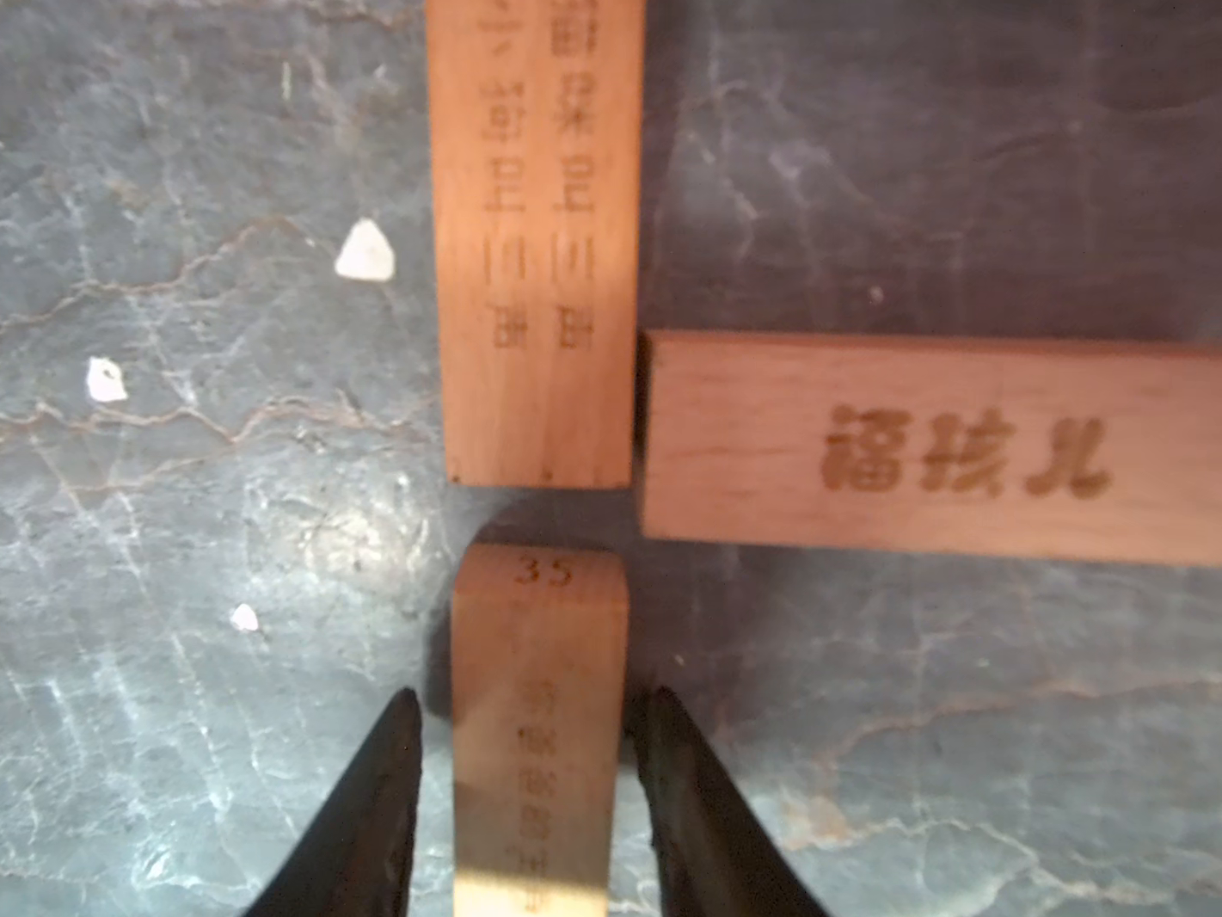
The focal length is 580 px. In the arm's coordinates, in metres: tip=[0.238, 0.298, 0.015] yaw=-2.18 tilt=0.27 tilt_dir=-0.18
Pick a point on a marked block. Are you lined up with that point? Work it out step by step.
Marked block: at (538, 612)
Going straight down, the gripper lands at: (531, 730)
Gap right in the image ≈ 0.002 m
Gap up in the image ≈ 0.026 m
Image right, in the arm's axes = (cos(yaw), sin(yaw)) = (cos(-2.18), sin(-2.18)) = (-0.572, -0.820)
Image up, in the arm's axes = (-sin(yaw), cos(yaw)) = (0.820, -0.572)
Move = gap right · image right + gap up · image up = 0.002 · (-0.572, -0.820) + 0.026 · (0.820, -0.572) = (0.020, -0.017) m
Target = tip + move = (0.238, 0.298) + (0.020, -0.017) = (0.258, 0.281) m
Length of the move = √(0.020² + (-0.017)²) = 0.026 m
Lined up (within 0.02 m)? 0.026 ≥ 0.02, so no
